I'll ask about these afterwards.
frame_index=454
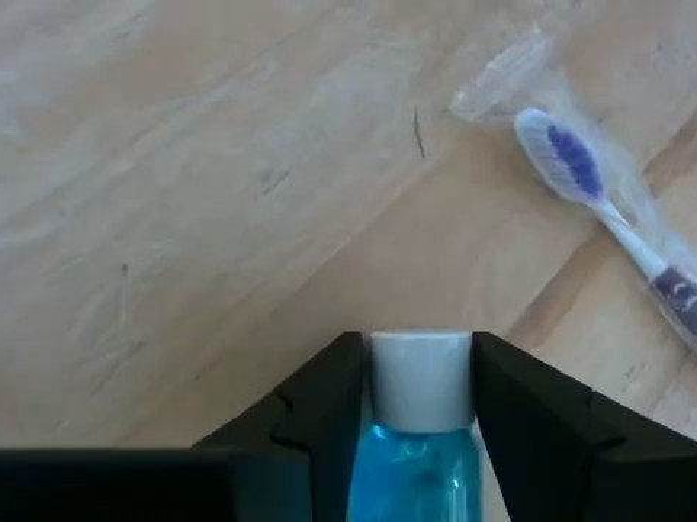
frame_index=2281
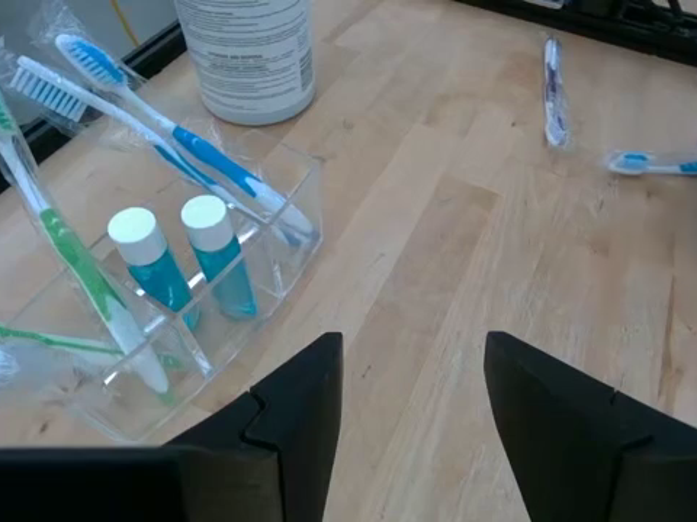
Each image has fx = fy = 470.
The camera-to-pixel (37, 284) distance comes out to 32.5 cm.
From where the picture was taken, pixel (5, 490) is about 3.7 cm away.
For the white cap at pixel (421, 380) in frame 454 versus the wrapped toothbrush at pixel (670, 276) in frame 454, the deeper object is the wrapped toothbrush.
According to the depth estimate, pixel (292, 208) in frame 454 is 9.6 cm from the camera.
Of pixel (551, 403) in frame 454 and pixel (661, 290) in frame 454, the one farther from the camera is pixel (661, 290) in frame 454.
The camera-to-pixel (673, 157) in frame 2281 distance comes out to 40.3 cm.
